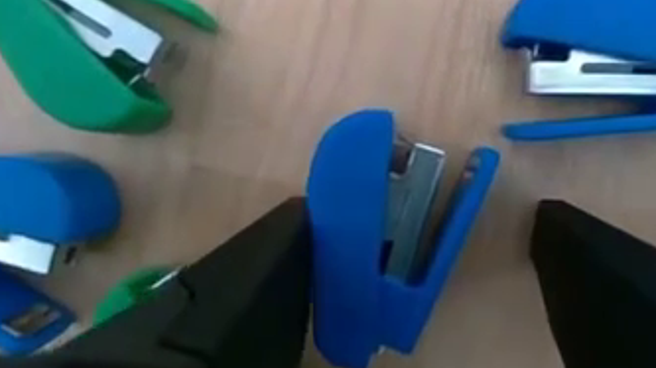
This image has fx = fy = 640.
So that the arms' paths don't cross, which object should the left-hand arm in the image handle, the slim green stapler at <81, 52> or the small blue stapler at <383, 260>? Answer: the slim green stapler
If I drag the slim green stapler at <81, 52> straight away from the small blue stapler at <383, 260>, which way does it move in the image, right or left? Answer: left
